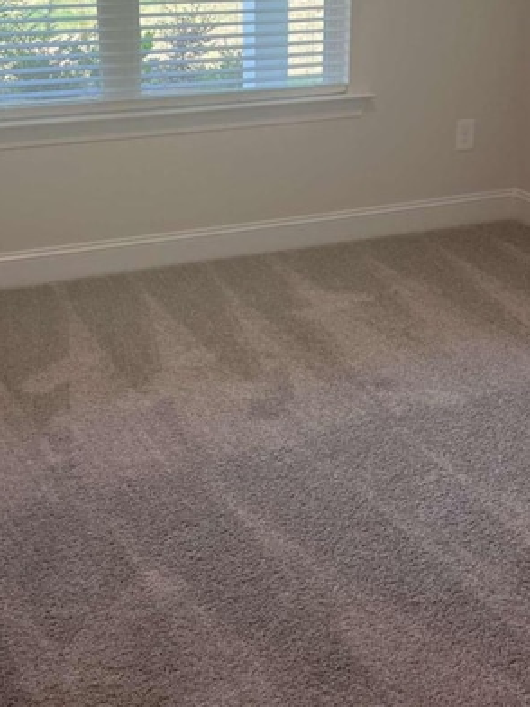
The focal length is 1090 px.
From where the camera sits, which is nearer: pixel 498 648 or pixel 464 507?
pixel 498 648

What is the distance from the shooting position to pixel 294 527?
233 cm

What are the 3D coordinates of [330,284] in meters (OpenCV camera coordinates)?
(0.22, -0.23, 3.58)

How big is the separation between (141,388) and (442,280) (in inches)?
47.7

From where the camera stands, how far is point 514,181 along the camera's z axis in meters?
4.20

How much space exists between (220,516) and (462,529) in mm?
507

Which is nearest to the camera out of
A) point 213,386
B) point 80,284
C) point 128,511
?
point 128,511

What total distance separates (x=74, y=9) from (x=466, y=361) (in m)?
1.61

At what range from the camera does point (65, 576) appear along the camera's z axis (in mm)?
2184

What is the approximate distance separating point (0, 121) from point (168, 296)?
2.50ft

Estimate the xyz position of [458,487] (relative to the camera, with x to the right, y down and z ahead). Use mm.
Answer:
(431, 293, 2467)

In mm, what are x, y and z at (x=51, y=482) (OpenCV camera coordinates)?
(-477, 282, 2491)

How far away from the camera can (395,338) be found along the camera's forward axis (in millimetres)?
3193

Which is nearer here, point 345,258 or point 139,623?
point 139,623

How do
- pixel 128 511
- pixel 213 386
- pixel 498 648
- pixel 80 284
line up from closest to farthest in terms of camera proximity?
pixel 498 648 < pixel 128 511 < pixel 213 386 < pixel 80 284

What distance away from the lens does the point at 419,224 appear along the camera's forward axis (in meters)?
4.08

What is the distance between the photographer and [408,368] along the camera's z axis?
3005 mm

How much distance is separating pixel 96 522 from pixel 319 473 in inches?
20.3

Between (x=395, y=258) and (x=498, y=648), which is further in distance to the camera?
(x=395, y=258)

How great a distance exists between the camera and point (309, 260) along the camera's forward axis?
3791 mm

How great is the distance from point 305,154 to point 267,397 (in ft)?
4.11

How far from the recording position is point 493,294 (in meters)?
3.50

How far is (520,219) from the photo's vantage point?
4.21 m
